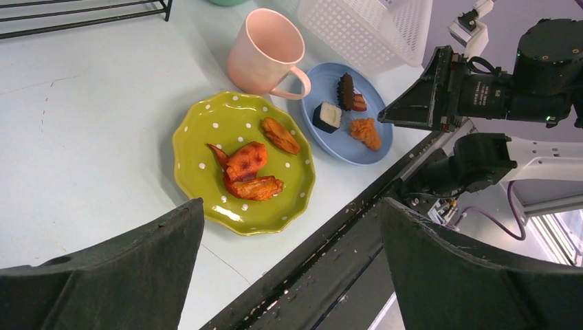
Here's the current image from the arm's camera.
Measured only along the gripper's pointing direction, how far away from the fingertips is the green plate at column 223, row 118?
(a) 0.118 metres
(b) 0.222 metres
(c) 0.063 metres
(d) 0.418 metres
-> (b)
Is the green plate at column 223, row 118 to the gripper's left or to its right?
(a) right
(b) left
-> (b)
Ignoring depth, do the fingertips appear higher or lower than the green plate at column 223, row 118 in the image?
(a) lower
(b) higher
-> (a)
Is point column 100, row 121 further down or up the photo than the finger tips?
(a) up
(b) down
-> (a)
